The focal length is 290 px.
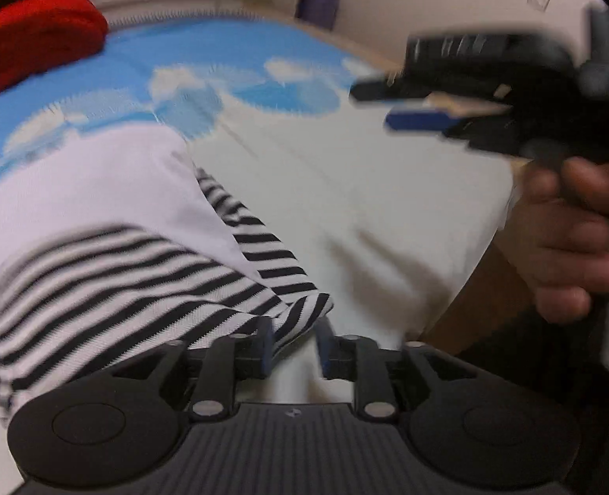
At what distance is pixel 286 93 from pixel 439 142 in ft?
1.185

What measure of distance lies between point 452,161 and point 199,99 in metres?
0.515

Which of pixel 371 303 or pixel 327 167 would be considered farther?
pixel 327 167

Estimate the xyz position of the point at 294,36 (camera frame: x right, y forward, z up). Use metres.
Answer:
(-0.034, 0.928, 0.829)

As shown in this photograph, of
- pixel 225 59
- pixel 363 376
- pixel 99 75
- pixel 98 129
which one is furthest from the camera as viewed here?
pixel 225 59

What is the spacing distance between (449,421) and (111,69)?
2.659 ft

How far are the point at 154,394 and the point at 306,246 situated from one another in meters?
0.246

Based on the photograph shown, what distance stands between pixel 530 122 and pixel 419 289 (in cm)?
22.1

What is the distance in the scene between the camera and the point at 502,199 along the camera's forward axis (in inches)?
20.70

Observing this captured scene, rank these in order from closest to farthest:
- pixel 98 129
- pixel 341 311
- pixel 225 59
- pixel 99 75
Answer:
pixel 341 311
pixel 98 129
pixel 99 75
pixel 225 59

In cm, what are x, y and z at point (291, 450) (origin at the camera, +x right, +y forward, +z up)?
(-0.2, 4.7, -3.9)

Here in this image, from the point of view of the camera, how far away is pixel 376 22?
3.525 ft

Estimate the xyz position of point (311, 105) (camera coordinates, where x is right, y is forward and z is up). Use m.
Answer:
(0.016, 0.523, 0.278)

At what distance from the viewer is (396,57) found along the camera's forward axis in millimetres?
1129

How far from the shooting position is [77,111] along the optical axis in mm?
366

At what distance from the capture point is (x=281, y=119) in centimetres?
45.5

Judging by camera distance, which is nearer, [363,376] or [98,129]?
[363,376]

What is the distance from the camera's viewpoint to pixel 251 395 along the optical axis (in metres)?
0.193

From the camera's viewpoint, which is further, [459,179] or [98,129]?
[459,179]

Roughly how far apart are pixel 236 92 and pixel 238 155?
0.217m

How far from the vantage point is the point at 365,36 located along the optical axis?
1.157 meters

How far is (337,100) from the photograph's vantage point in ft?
1.883

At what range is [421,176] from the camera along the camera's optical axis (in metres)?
0.463
